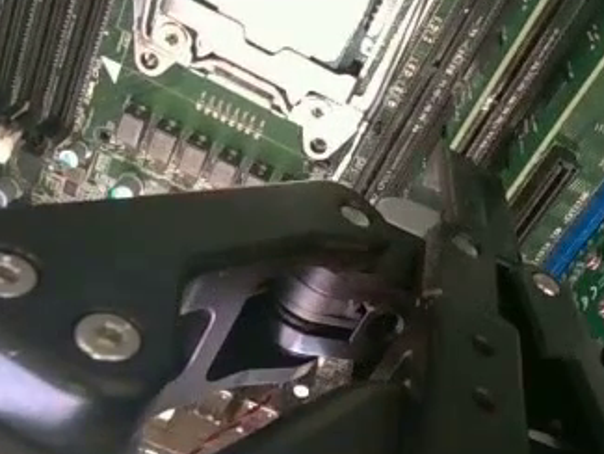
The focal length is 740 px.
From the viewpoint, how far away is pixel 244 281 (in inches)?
4.07

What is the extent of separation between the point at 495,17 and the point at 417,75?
0.03m

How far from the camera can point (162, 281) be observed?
88mm

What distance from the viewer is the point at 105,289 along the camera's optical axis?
8.3 cm

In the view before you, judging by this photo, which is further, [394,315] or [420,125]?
[420,125]

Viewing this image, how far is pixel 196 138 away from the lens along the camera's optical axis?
9.34 inches

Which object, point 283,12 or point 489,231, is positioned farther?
point 283,12

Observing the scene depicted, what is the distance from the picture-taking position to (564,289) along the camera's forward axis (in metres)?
0.13

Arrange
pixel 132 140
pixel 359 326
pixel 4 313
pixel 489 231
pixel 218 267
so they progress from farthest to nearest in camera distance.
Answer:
pixel 132 140, pixel 489 231, pixel 359 326, pixel 218 267, pixel 4 313

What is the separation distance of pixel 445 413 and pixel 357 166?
15.9cm

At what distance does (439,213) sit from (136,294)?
7.4cm

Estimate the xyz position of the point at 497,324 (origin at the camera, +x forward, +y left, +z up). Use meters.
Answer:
(0.101, -0.027, -0.014)

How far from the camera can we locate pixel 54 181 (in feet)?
0.85

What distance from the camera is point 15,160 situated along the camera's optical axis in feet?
0.84

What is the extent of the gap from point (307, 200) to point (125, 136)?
133 mm

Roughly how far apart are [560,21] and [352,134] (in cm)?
7.0

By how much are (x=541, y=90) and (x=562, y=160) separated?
0.02 meters

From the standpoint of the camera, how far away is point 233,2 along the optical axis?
8.19 inches

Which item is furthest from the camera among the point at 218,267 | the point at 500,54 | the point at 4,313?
the point at 500,54

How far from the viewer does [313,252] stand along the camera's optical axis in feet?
0.37

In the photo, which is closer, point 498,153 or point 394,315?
point 394,315

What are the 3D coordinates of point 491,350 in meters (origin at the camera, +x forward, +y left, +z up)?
(0.095, -0.025, -0.016)

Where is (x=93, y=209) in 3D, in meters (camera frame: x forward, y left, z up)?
(0.095, 0.025, 0.002)
